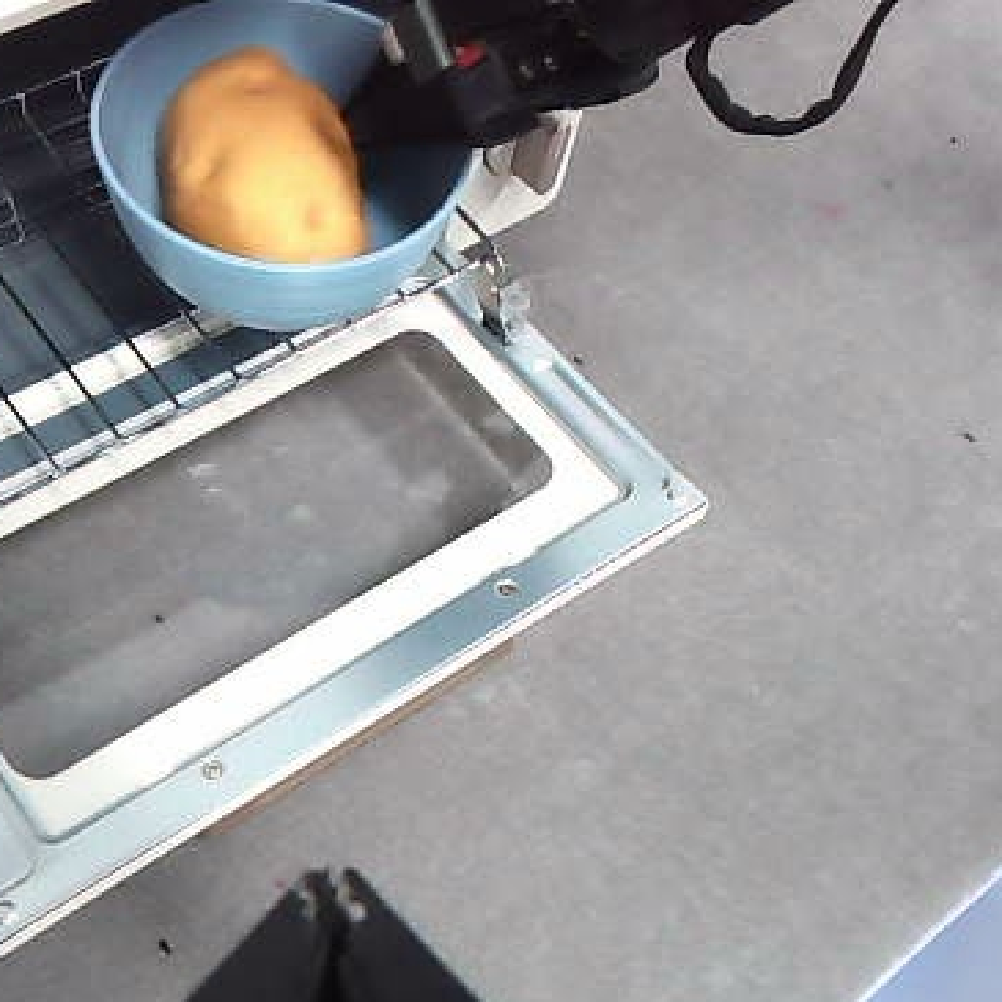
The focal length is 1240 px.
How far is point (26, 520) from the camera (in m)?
0.443
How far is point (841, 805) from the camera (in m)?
0.447
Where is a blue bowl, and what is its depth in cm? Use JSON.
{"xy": [204, 281], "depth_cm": 38.8}
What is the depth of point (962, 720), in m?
0.466
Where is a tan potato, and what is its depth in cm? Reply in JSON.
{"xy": [259, 166], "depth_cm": 37.6}
